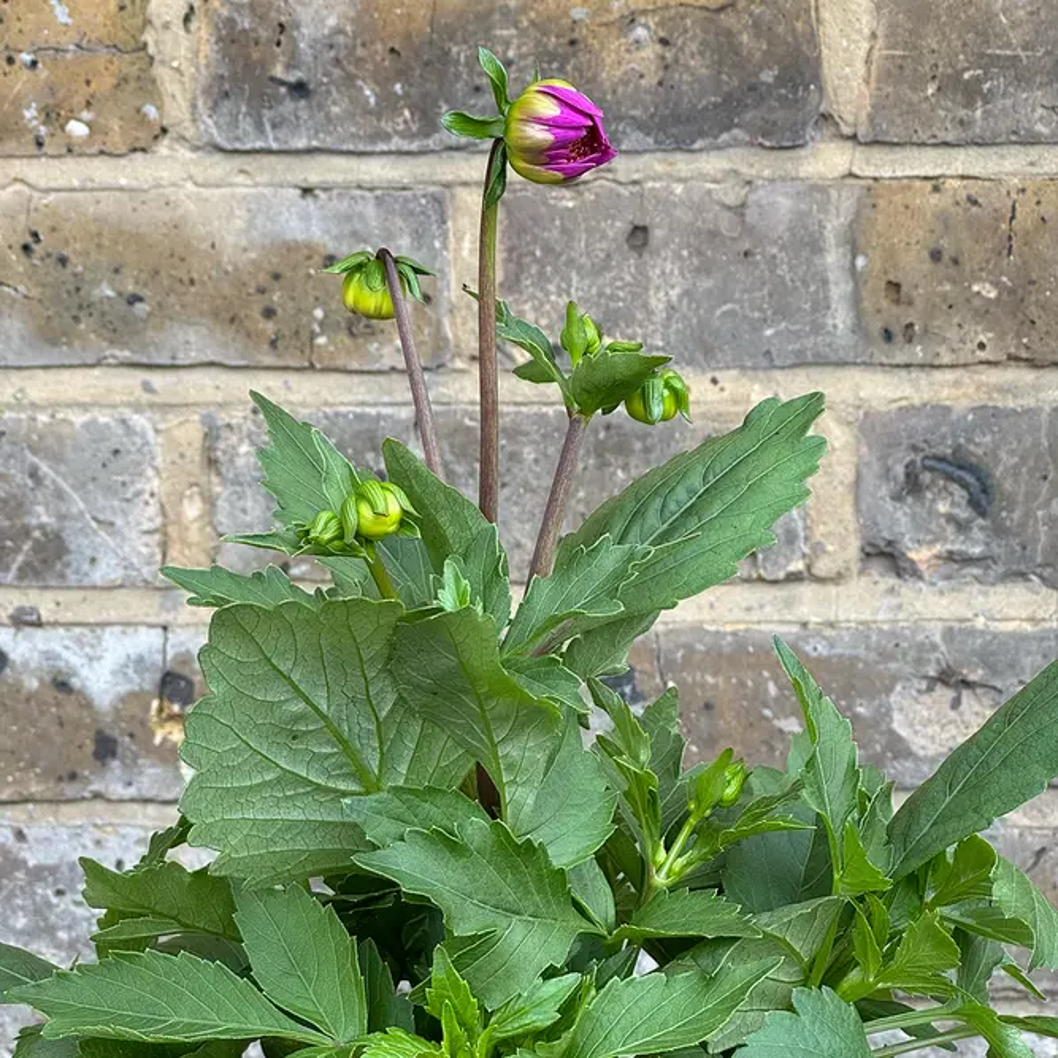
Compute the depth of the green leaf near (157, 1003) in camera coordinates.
520 mm
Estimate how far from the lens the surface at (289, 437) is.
587 mm
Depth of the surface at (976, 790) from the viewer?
555 mm
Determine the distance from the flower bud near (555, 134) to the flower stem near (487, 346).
65 mm
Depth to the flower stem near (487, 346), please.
557 mm
